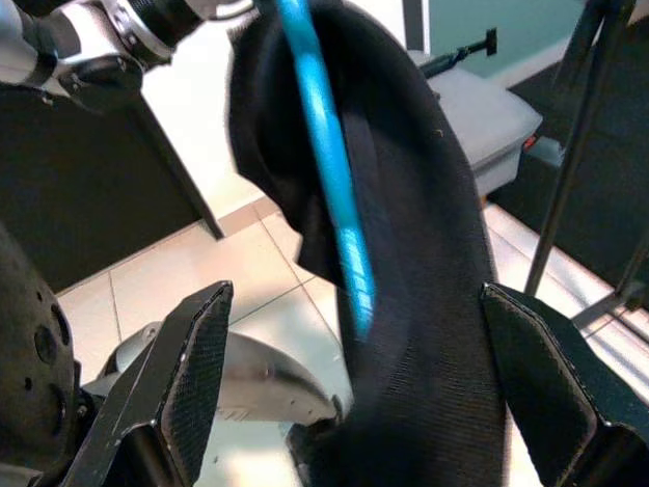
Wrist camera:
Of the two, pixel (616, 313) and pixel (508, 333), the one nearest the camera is pixel (508, 333).
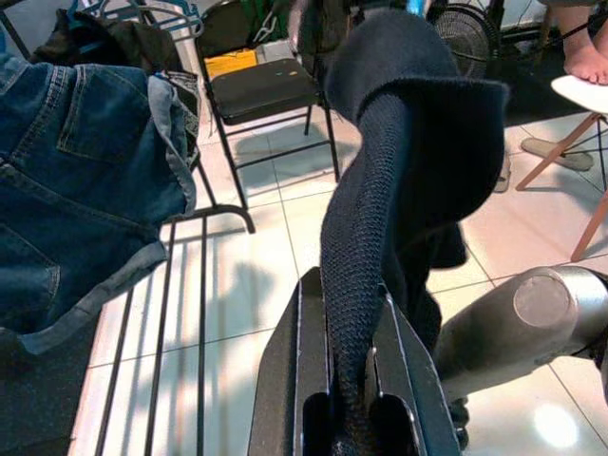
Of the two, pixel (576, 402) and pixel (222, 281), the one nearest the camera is pixel (576, 402).
